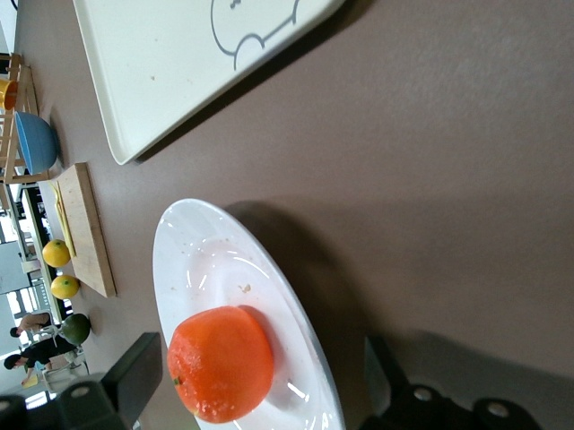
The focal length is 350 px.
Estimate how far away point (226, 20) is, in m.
0.205
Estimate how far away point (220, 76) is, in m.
0.222
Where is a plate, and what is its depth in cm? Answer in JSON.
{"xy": [210, 263], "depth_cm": 27.1}
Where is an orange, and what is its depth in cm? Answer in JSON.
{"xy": [220, 357], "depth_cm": 21.2}
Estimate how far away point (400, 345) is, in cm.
16.2
